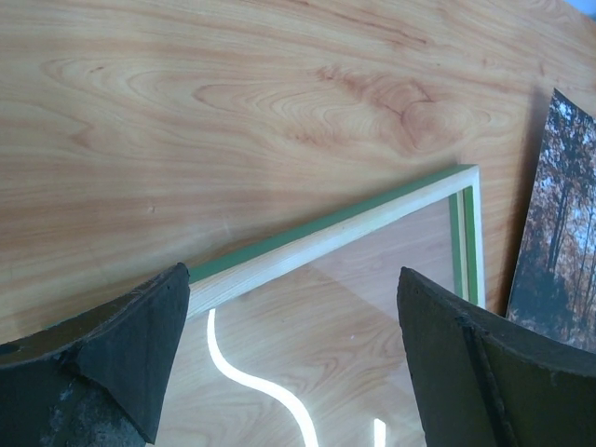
[request] For alignment with the pane at column 308, row 334, is a rightward move of the end effector required? Answer yes or no.
[reply] yes
[request] depth of the pane at column 308, row 334
I need it in inches.
[reply] 10.1 inches
